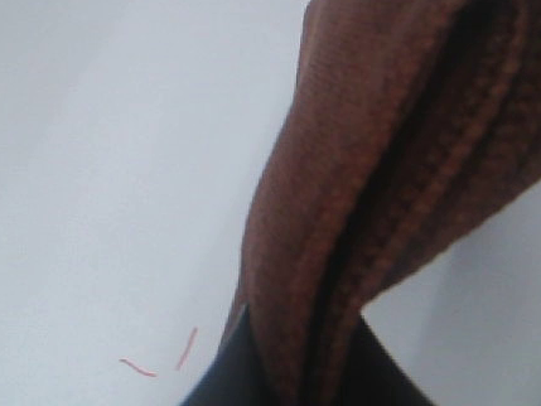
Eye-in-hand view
Question: Say the depth of point (526, 376). Reply in plain English.
Answer: 41.4 cm, roughly.

Question: Report the point-to-point distance between point (188, 342) and point (197, 110). Reply in plain English.
Answer: Close to 16.6 cm.

Question: Work out how far point (13, 329) is from the camera's viewpoint. Reply in plain English.
Answer: About 43.8 cm from the camera.

Question: Report the point-to-point distance between point (484, 368) and point (336, 353). Reply in plain English.
Answer: 35.7 cm

Question: Estimate the camera's range to point (188, 342). Reply in plain English.
Answer: 43.0 cm from the camera.

Question: Depth to point (197, 110), please. Reply in plain English.
Answer: About 46.7 cm.

